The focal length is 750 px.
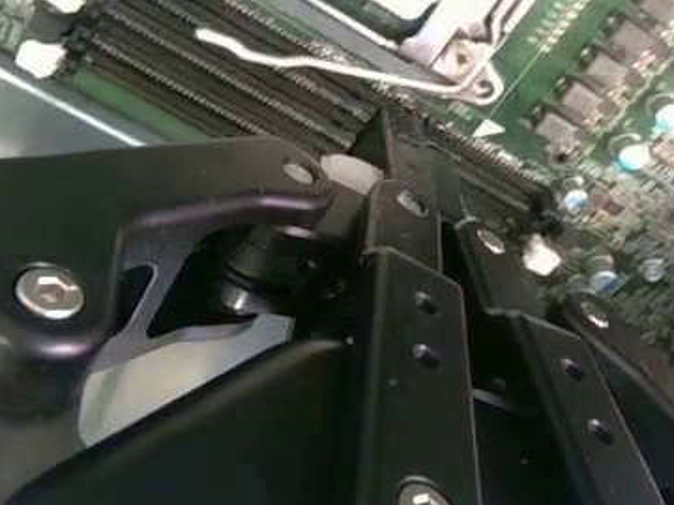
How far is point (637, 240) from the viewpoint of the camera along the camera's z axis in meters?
0.228

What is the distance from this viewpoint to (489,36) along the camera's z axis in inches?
7.39

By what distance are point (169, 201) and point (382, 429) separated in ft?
0.127

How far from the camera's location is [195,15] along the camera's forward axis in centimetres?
19.2

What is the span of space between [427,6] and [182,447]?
0.479 ft

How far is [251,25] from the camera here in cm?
19.3

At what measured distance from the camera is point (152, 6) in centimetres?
19.0

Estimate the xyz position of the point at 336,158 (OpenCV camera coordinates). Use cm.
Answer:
(0.0, -1.7, 13.1)

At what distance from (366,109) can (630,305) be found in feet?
0.367

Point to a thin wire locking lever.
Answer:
(321, 64)

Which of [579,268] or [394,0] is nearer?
[394,0]

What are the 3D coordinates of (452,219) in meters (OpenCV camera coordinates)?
(0.020, -0.006, 0.129)

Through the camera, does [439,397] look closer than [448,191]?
Yes

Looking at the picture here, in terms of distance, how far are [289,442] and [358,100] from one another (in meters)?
0.143

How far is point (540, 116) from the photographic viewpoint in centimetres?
20.0

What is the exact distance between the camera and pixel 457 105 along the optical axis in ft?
0.672

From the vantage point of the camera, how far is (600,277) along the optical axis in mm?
228

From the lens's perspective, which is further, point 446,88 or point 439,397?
point 446,88
